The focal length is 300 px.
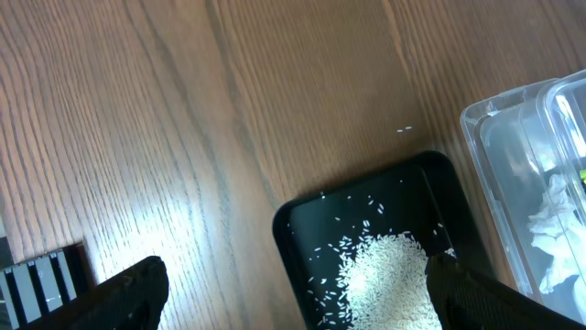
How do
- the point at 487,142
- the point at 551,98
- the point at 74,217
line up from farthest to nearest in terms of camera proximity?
the point at 487,142, the point at 74,217, the point at 551,98

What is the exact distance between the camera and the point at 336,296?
0.306 meters

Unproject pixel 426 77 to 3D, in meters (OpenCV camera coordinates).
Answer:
(0.150, -0.101, 0.340)

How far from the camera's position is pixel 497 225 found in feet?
1.077

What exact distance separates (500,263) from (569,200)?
0.093 metres

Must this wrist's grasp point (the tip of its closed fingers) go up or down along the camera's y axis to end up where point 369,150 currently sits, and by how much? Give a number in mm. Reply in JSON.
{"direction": "up", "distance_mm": 50}

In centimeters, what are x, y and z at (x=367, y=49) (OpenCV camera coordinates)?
(8.2, -13.3, 33.7)

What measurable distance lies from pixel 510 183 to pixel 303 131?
230mm

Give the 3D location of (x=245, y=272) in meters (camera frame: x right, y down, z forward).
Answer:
(-0.051, 0.109, 0.304)

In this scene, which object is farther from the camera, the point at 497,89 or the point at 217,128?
the point at 497,89

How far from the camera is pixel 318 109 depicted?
12.82 inches

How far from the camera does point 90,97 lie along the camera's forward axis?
12.08 inches

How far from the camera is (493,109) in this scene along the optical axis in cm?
33.5

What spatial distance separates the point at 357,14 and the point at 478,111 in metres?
0.177

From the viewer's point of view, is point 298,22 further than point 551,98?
Yes

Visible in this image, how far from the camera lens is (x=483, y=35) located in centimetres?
35.2

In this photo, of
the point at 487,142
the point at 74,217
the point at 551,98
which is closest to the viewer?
the point at 551,98

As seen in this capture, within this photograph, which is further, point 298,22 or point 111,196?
point 298,22

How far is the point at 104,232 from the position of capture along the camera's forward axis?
29.6 centimetres

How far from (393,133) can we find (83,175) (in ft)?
1.079

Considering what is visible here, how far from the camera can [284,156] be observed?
1.043 feet

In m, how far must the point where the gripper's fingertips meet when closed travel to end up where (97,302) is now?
0.053

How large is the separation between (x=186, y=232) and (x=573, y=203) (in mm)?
385

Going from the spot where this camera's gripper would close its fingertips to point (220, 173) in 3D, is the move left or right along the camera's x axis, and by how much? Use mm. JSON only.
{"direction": "left", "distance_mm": 78}

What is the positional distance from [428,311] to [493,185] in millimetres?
154

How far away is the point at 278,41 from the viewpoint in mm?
329

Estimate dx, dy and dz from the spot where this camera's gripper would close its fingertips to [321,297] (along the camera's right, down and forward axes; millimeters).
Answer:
(28, 102, 210)
